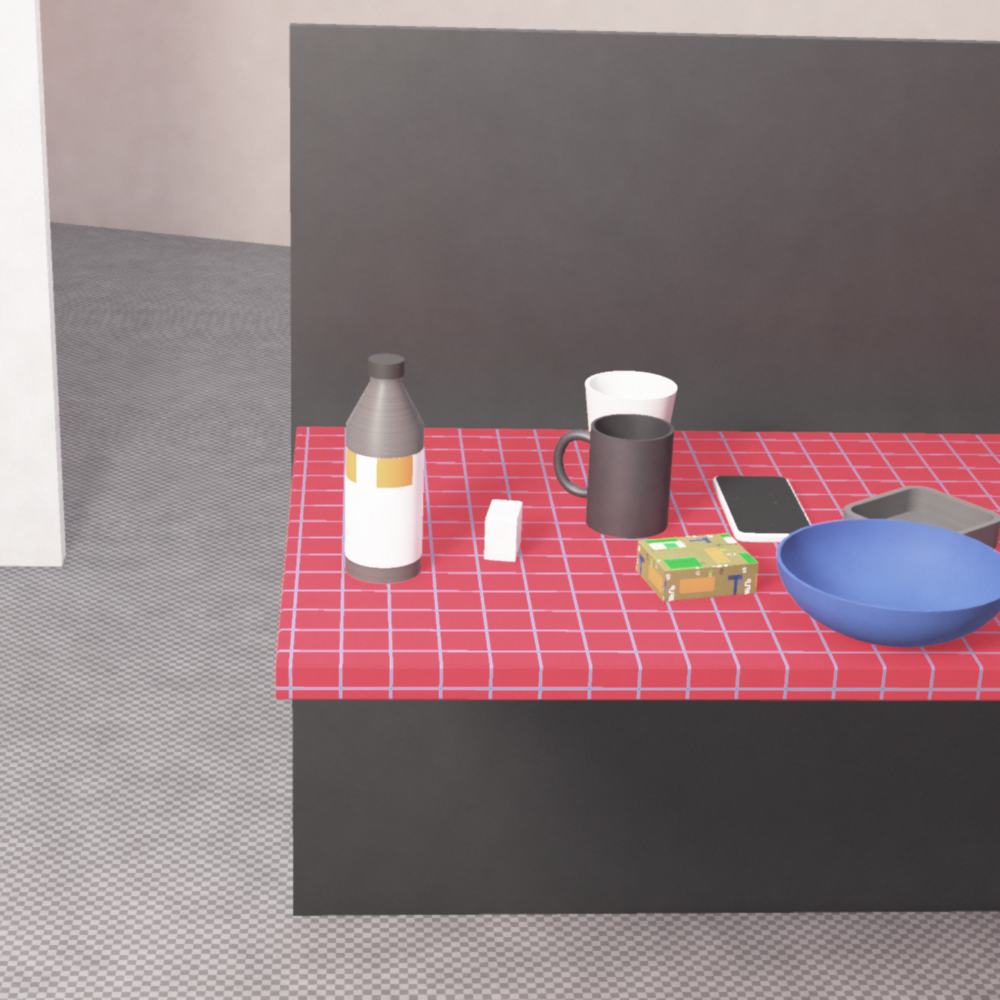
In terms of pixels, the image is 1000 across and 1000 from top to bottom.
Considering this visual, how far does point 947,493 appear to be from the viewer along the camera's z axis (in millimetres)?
1944

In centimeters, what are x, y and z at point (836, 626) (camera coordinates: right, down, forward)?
(26.4, 9.9, 158.9)

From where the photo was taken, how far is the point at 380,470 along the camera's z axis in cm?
166.1

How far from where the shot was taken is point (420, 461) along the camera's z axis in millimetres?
1680

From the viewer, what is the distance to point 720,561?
1.693m

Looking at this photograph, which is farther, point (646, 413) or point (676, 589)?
point (646, 413)

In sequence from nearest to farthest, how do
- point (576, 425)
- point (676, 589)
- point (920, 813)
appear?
point (676, 589) → point (576, 425) → point (920, 813)

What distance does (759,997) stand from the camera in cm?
228.9

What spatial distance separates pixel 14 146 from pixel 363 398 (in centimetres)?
162.6

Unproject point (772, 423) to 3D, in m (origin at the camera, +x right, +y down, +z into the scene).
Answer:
(0.299, -0.084, 2.221)

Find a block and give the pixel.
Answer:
[503, 530]

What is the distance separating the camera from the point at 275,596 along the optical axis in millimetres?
3272

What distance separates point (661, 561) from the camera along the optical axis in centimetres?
168.9

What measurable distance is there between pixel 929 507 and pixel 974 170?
17.58 inches

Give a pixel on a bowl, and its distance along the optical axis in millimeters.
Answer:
[891, 580], 1711 millimeters

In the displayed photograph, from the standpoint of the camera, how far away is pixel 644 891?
2.430 metres

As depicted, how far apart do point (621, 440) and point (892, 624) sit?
33.0 centimetres

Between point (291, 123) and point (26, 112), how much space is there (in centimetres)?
114.5

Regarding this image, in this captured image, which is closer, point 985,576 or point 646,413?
point 985,576
